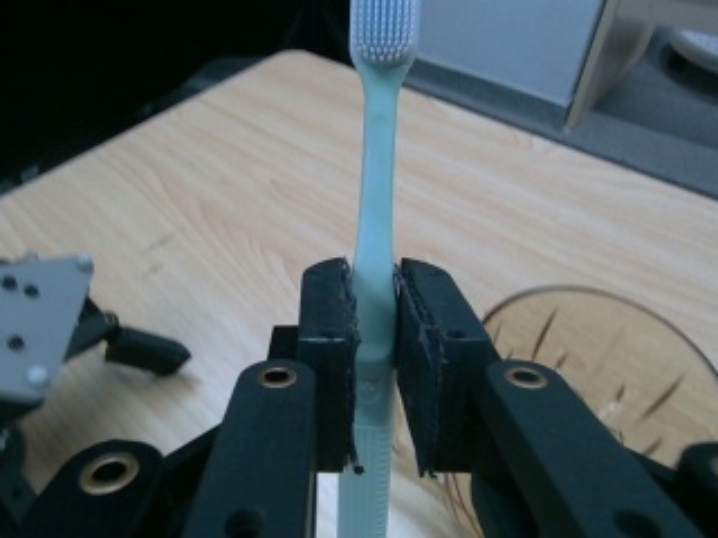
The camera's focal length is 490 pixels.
<question>The point at (651, 431) to the point at (321, 23), how far, in metres?</question>
<answer>1.569 m.</answer>
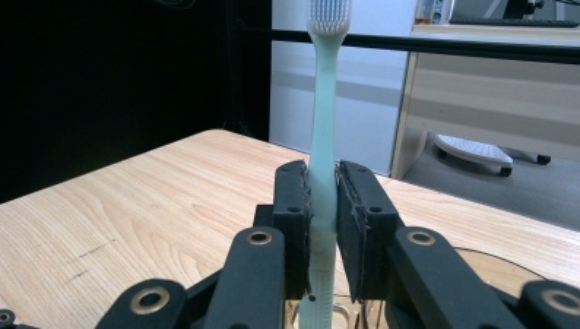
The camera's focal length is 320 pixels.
<question>The point at (100, 113) to the point at (234, 263), how far, in metres?</question>
<answer>1.392 m.</answer>
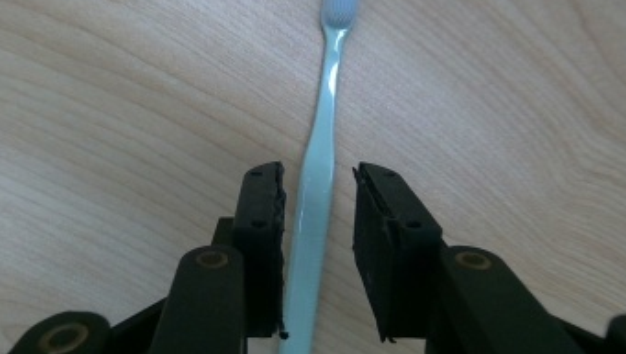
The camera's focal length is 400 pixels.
<question>The point at (590, 120) to the point at (335, 228), how far, in metres?</question>
<answer>0.106 m.</answer>
